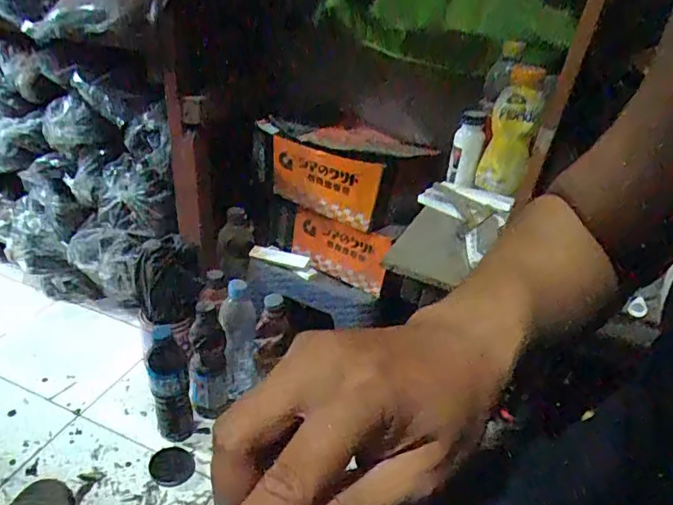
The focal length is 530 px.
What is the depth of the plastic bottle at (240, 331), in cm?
95.8
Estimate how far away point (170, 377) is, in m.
0.85
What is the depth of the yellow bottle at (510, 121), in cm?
69.8
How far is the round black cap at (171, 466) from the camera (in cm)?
87.5
